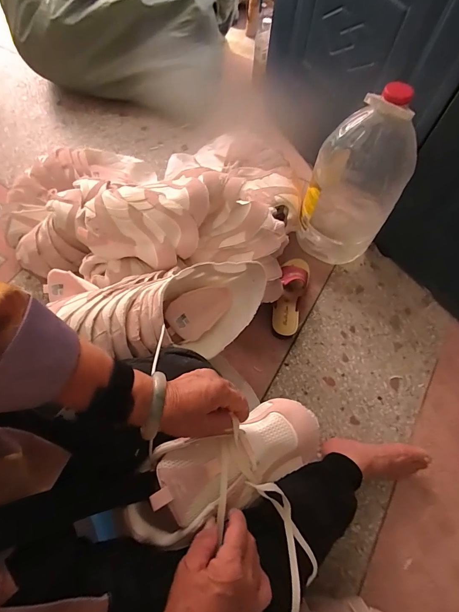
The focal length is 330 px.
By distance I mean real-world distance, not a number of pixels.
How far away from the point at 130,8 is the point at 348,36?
660 mm

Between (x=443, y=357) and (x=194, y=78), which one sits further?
(x=194, y=78)

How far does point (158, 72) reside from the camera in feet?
3.684

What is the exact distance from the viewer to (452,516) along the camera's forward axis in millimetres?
679

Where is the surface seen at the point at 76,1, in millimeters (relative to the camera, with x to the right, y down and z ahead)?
(-445, -878, 978)

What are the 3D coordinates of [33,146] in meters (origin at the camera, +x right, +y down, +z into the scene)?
(-0.643, -0.519, 1.093)

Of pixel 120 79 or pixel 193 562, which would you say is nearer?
pixel 193 562

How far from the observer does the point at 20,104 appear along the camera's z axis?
1.190 meters

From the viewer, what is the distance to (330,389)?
2.555 ft

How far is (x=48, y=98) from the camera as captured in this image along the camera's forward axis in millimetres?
1193

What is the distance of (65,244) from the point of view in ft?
2.604

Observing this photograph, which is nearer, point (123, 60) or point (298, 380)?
point (298, 380)

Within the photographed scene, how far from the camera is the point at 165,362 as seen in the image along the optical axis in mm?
472

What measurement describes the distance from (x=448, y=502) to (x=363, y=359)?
1.081ft

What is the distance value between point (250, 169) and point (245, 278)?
0.427m

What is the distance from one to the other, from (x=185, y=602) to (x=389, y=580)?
0.598 meters

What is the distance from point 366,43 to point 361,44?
14 millimetres

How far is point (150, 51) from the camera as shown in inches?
42.32

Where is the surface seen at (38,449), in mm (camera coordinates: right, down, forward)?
(-178, 134, 300)

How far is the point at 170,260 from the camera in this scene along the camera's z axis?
2.245 feet

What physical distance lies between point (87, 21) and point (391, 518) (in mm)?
1506

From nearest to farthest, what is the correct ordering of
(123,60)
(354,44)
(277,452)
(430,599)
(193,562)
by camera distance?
(193,562) → (277,452) → (430,599) → (354,44) → (123,60)

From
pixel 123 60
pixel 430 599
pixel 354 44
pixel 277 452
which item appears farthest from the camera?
pixel 123 60
